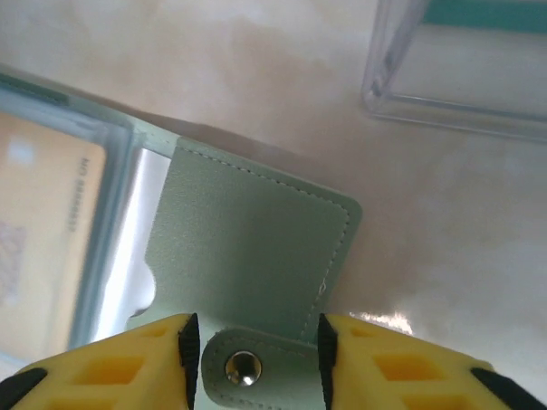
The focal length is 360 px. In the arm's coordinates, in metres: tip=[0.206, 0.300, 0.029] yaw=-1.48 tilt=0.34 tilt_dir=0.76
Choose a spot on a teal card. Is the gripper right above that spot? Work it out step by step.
Teal card: at (488, 14)
Going straight down, the gripper lands at: (270, 303)
Offset right in the image ≈ 0.056 m
Offset up in the image ≈ 0.081 m
Image right, in the arm's axes = (cos(yaw), sin(yaw)) = (cos(-1.48), sin(-1.48)) = (0.091, -0.996)
Image up, in the arm's axes = (-sin(yaw), cos(yaw)) = (0.996, 0.091)
Move = offset right × image right + offset up × image up = 0.056 × (0.091, -0.996) + 0.081 × (0.996, 0.091) = (0.086, -0.048) m
Target = tip + move = (0.206, 0.300) + (0.086, -0.048) = (0.292, 0.252) m
Length of the move = √(0.086² + (-0.048)²) = 0.098 m
Lined up (within 0.02 m)? 0.098 ≥ 0.02, so no
